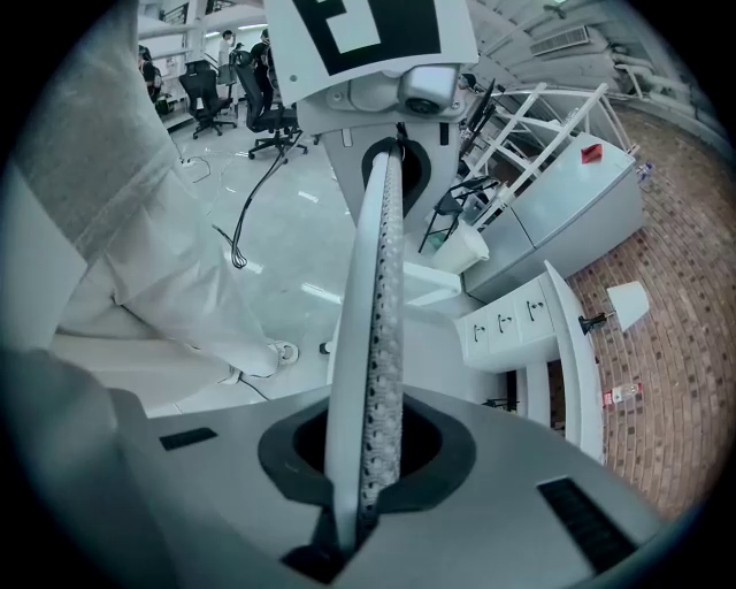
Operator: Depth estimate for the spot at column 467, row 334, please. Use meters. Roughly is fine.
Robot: The depth is 1.1 m.
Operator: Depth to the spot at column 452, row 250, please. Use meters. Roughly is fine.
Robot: 1.2 m or so.
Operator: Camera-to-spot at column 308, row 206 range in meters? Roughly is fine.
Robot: 1.2 m from the camera.
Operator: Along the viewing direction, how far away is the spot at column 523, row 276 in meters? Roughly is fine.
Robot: The depth is 1.0 m.
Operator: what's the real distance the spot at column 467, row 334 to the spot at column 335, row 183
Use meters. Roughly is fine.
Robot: Roughly 1.7 m.
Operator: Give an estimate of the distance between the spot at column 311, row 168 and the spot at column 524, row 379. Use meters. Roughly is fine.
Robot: Around 2.7 m, point to point.
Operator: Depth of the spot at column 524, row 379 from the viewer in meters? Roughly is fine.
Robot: It's roughly 1.0 m from the lens.
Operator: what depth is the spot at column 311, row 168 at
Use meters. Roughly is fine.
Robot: It's 1.5 m away.
